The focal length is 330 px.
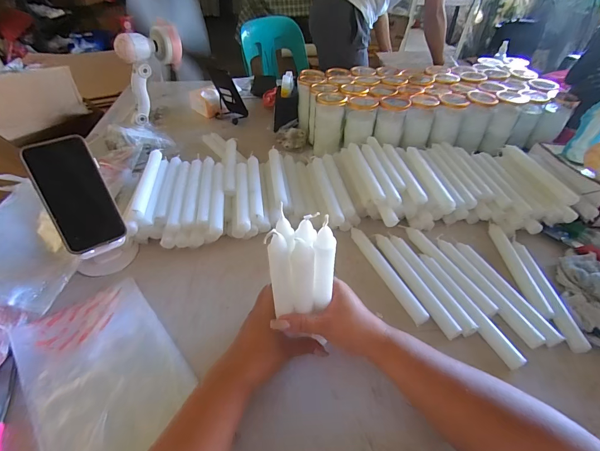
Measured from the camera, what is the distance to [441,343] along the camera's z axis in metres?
0.443

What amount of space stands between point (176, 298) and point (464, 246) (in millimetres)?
476

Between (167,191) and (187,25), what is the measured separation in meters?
0.362

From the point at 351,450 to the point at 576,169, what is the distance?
686 mm

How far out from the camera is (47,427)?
0.356m

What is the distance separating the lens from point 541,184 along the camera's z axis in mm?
627

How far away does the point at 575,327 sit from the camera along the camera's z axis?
0.442 m

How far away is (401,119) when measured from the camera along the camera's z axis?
0.749 metres

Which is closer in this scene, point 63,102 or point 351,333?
point 351,333

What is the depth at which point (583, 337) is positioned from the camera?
0.434 metres

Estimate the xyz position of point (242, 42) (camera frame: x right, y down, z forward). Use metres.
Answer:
(-0.273, -0.872, 1.558)

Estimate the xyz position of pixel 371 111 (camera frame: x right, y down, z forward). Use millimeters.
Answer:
(159, -252, 725)

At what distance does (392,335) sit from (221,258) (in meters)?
0.321

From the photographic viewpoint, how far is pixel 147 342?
0.428 m

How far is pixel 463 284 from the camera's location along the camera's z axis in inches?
19.48

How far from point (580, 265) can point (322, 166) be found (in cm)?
47.6

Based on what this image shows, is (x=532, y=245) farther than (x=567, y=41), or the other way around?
(x=567, y=41)

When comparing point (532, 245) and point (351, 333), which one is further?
point (532, 245)

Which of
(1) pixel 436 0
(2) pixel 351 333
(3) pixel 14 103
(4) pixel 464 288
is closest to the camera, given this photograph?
(2) pixel 351 333

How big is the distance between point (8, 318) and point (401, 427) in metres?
0.502

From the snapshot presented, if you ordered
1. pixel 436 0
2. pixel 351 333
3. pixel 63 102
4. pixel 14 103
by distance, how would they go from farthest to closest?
1. pixel 436 0
2. pixel 63 102
3. pixel 14 103
4. pixel 351 333

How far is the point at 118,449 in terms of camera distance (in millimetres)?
343

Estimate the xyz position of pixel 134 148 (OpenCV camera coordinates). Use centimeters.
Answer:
(-37.3, -17.3, 73.2)
